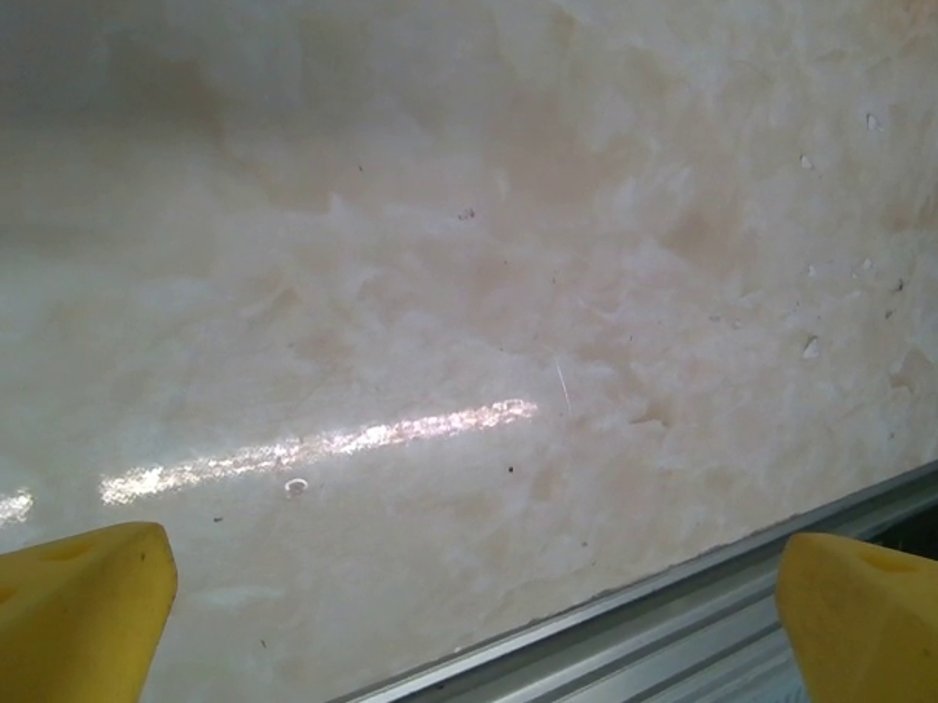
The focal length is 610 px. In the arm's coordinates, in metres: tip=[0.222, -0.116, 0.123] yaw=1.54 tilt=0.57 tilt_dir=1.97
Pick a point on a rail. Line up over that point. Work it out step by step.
Rail: pixel (714, 611)
Where the gripper would land: (294, 375)
Error right in the picture ≈ 0.220 m
Error up in the picture ≈ -0.167 m
Picture right, in the arm's axes = (cos(yaw), sin(yaw)) = (cos(1.54), sin(1.54)) = (0.031, 1.000)
Picture up, in the arm's axes = (-sin(yaw), cos(yaw)) = (-1.000, 0.031)
Move = error right × picture right + error up × picture up = 0.220 × (0.031, 1.000) + (-0.167) × (-1.000, 0.031) = (0.174, 0.215) m
Goal = tip + move = (0.222, -0.116) + (0.174, 0.215) = (0.396, 0.099) m
Distance to move = √(0.174² + 0.215²) = 0.277 m
Lined up to begin with (within 0.02 m)? 0.277 ≥ 0.02, so no
